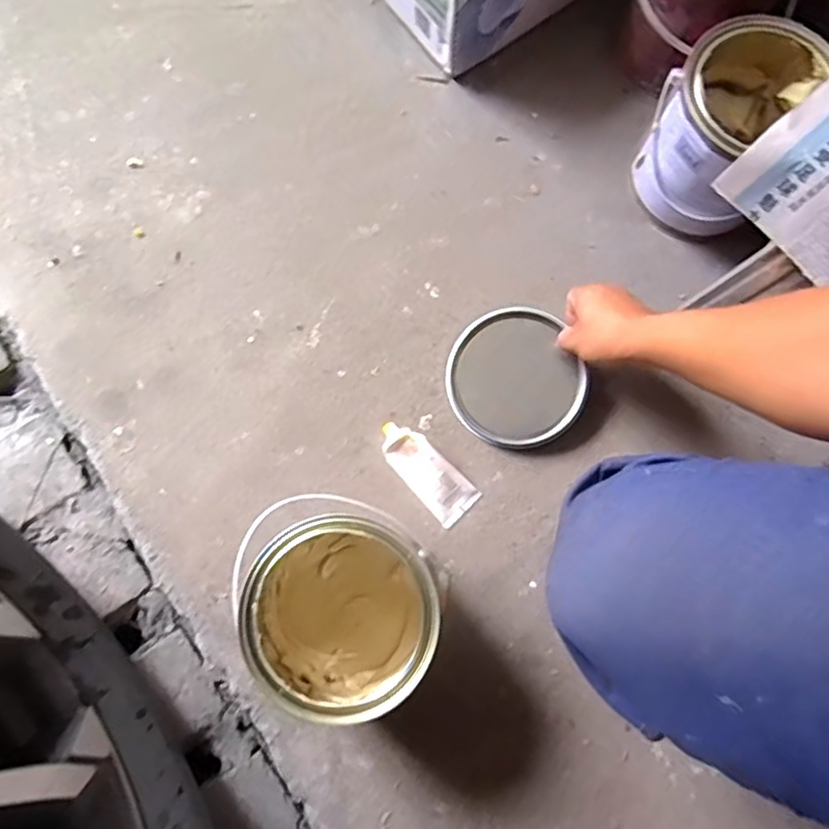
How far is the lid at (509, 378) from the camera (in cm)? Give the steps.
Opposite edges: (444, 378), (589, 378)
Real size ≈ 15.6 cm
Apparent size = 589 − 444 = 145 px
Focal length ≈ 610 px
Depth = focal length × real size / apparent size = 610 × 15.6 / 145 = 65.6 cm
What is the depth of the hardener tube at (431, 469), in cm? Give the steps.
Opposite edges: (381, 428), (465, 513)
Real size ≈ 12.5 cm
Apparent size = √((465 − 381)² + (513 − 428)²) = 120 px
Depth = focal length × real size / apparent size = 610 × 12.5 / 120 = 63.5 cm
